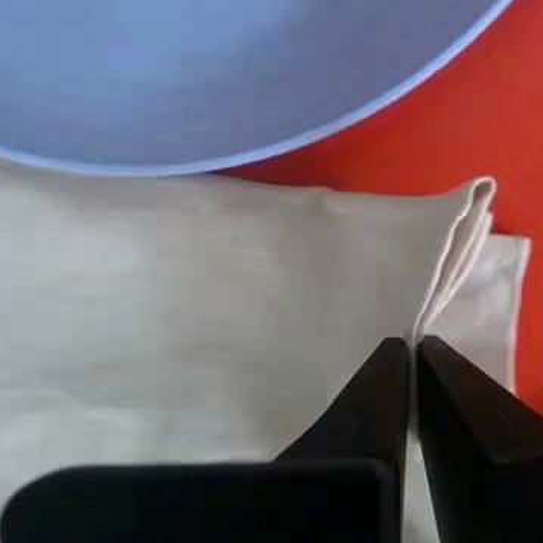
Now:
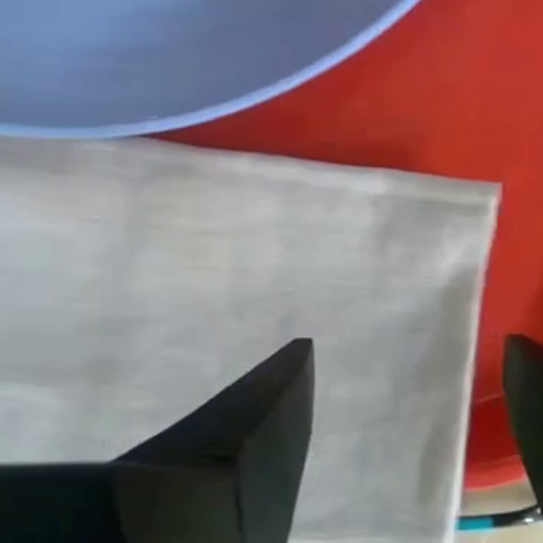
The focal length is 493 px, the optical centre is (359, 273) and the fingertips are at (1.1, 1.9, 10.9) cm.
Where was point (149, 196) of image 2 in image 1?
[223, 229]
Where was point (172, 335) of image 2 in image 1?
[247, 359]
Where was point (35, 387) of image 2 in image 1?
[123, 407]
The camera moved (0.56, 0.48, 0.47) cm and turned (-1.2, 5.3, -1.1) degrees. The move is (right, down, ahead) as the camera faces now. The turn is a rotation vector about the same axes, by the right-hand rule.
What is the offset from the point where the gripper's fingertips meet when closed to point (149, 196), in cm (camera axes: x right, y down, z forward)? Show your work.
In image 1: (223, 229)
Lens distortion: small
Corrected for the turn = (223, 229) rotated by (1.2, -5.3, 1.1) degrees = (173, 214)
Parallax in x = 173 - 149 = 24 px
Pixels from centre = 173 - 359 = -186 px
Depth = (focal length · move right - pixels from centre · move ahead) / parallax = (493 · 0.56 - (-186) · 0.47) / 24 = (276.08 - (-87.42)) / 24 = 363.5 / 24 = 15.1 cm
Right of the camera = (x - centre x) · depth / focal length = (149 - 359) · 15.1 / 493 = -6.4 cm
Down from the camera = (y - centre y) · depth / focal length = (196 - 273) · 15.1 / 493 = -2.4 cm
Offset = (right, down, depth) - fingertips = (-6.4, -2.4, 15.1) - (1.1, 1.9, 10.9) = (-7.5, -4.3, 4.2) cm
Would the fingertips close on that exact spot? no
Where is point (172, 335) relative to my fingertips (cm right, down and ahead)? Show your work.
In image 1: (247, 359)
Lens distortion: small
Corrected for the turn = (247, 359) rotated by (1.2, -5.3, 1.1) degrees = (197, 348)
Parallax in x = 197 - 172 = 25 px
Pixels from centre = 197 - 359 = -162 px
Depth = (focal length · move right - pixels from centre · move ahead) / parallax = (493 · 0.56 - (-162) · 0.47) / 25 = (276.08 - (-76.14)) / 25 = 352.22 / 25 = 14.1 cm
Right of the camera = (x - centre x) · depth / focal length = (172 - 359) · 14.1 / 493 = -5.3 cm
Down from the camera = (y - centre y) · depth / focal length = (335 - 273) · 14.1 / 493 = 1.8 cm
Offset = (right, down, depth) - fingertips = (-5.3, 1.8, 14.1) - (1.1, 1.9, 10.9) = (-6.4, -0.1, 3.2) cm
Would the fingertips close on that exact spot? no
